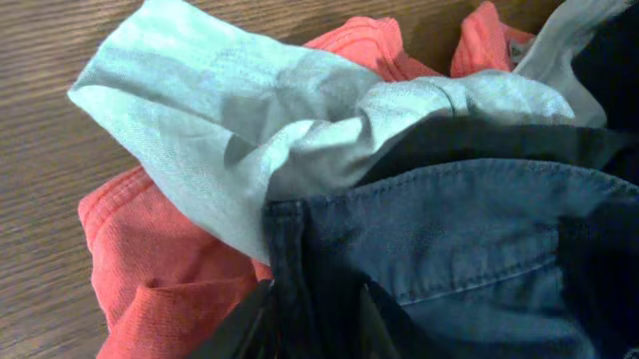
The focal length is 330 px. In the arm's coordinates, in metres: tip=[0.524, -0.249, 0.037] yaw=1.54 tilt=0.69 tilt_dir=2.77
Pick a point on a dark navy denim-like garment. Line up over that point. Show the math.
Dark navy denim-like garment: at (446, 232)
Going straight down, the gripper lands at: (315, 297)
Offset right in the image ≈ 0.045 m
Offset up in the image ≈ 0.019 m
Image right, in the arm's axes = (cos(yaw), sin(yaw)) = (cos(1.54), sin(1.54)) = (0.031, 1.000)
Image up, in the arm's axes = (-sin(yaw), cos(yaw)) = (-1.000, 0.031)
Move = offset right * image right + offset up * image up = 0.045 * (0.031, 1.000) + 0.019 * (-1.000, 0.031) = (-0.018, 0.046) m
Target = tip + move = (0.524, -0.249) + (-0.018, 0.046) = (0.506, -0.203) m
Length of the move = sqrt((-0.018)^2 + 0.046^2) = 0.049 m
Lined up to begin with (within 0.02 m)? 0.049 >= 0.02, so no
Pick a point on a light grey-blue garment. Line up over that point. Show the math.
Light grey-blue garment: at (254, 120)
Going straight down, the gripper lands at: (315, 297)
Offset right in the image ≈ -0.019 m
Offset up in the image ≈ 0.061 m
Image right, in the arm's axes = (cos(yaw), sin(yaw)) = (cos(1.54), sin(1.54)) = (0.031, 1.000)
Image up, in the arm's axes = (-sin(yaw), cos(yaw)) = (-1.000, 0.031)
Move = offset right * image right + offset up * image up = -0.019 * (0.031, 1.000) + 0.061 * (-1.000, 0.031) = (-0.062, -0.017) m
Target = tip + move = (0.524, -0.249) + (-0.062, -0.017) = (0.462, -0.266) m
Length of the move = sqrt((-0.062)^2 + (-0.017)^2) = 0.064 m
Lined up to begin with (within 0.02 m)? 0.064 >= 0.02, so no
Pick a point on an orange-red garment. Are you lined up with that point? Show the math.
Orange-red garment: at (172, 278)
Going straight down, the gripper lands at: (315, 297)
Offset right in the image ≈ -0.041 m
Offset up in the image ≈ 0.005 m
Image right, in the arm's axes = (cos(yaw), sin(yaw)) = (cos(1.54), sin(1.54)) = (0.031, 1.000)
Image up, in the arm's axes = (-sin(yaw), cos(yaw)) = (-1.000, 0.031)
Move = offset right * image right + offset up * image up = -0.041 * (0.031, 1.000) + 0.005 * (-1.000, 0.031) = (-0.006, -0.041) m
Target = tip + move = (0.524, -0.249) + (-0.006, -0.041) = (0.518, -0.290) m
Length of the move = sqrt((-0.006)^2 + (-0.041)^2) = 0.041 m
Lined up (within 0.02 m)? 0.041 >= 0.02, so no
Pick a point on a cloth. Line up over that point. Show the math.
Cloth: at (566, 34)
Going straight down, the gripper lands at: (315, 297)
Offset right in the image ≈ 0.150 m
Offset up in the image ≈ 0.131 m
Image right, in the arm's axes = (cos(yaw), sin(yaw)) = (cos(1.54), sin(1.54)) = (0.031, 1.000)
Image up, in the arm's axes = (-sin(yaw), cos(yaw)) = (-1.000, 0.031)
Move = offset right * image right + offset up * image up = 0.150 * (0.031, 1.000) + 0.131 * (-1.000, 0.031) = (-0.126, 0.154) m
Target = tip + move = (0.524, -0.249) + (-0.126, 0.154) = (0.398, -0.095) m
Length of the move = sqrt((-0.126)^2 + 0.154^2) = 0.199 m
Lined up to begin with (within 0.02 m)? 0.199 >= 0.02, so no
